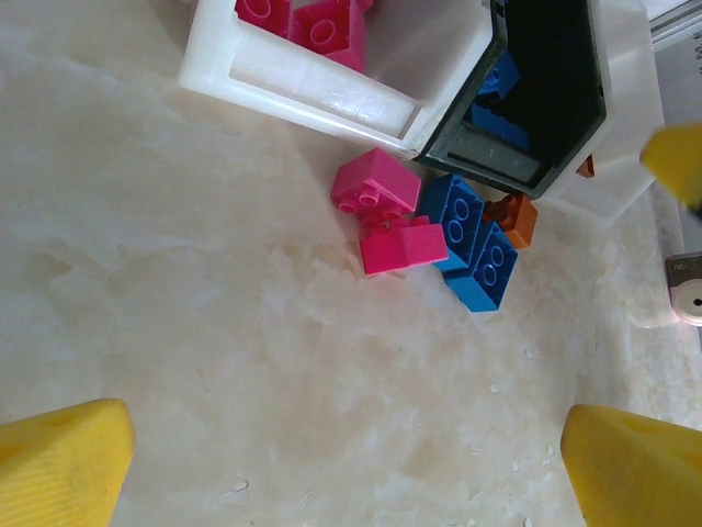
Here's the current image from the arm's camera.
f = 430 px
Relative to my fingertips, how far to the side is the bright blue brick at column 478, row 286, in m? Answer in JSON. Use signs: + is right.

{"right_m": 0.077}

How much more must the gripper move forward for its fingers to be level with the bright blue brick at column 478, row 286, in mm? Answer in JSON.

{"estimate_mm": 154}

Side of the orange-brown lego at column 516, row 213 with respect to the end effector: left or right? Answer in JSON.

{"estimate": "right"}

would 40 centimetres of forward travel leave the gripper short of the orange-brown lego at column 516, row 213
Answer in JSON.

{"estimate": false}

